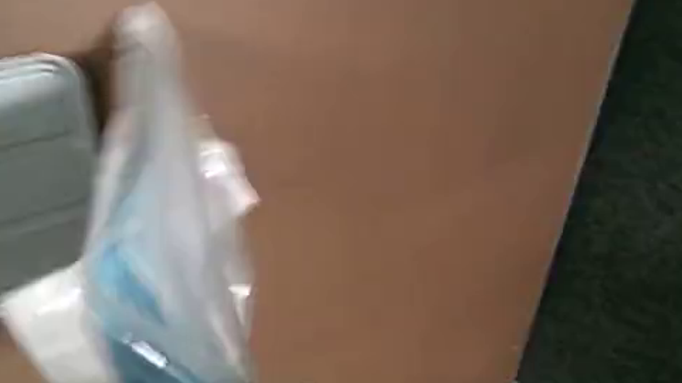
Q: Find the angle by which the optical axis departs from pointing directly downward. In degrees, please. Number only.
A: 47
